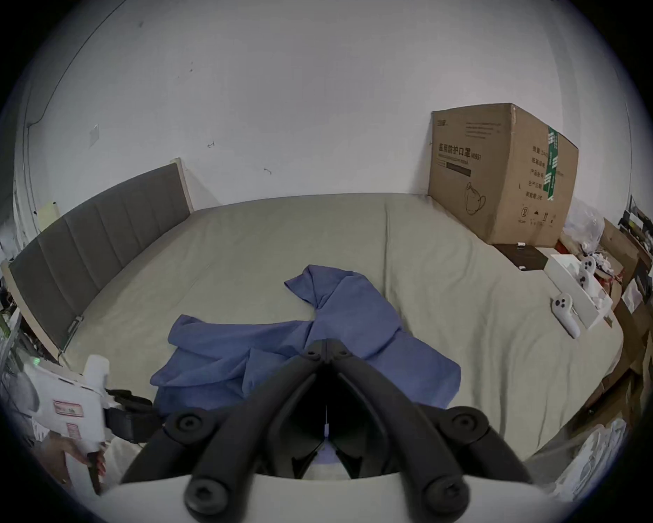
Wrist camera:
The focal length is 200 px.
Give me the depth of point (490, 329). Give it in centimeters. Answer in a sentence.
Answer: From the lens, point (490, 329) is about 28 cm away.
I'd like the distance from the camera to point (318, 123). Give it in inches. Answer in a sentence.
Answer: Relative to the camera, point (318, 123) sits at a depth of 34 in.
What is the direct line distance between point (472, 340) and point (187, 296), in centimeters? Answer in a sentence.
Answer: A string stretched from point (472, 340) to point (187, 296) would measure 63 cm.
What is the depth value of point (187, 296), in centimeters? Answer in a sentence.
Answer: In this image, the depth of point (187, 296) is roughly 42 cm.
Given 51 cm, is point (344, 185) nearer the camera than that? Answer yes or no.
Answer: no
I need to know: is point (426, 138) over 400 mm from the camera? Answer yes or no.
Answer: yes
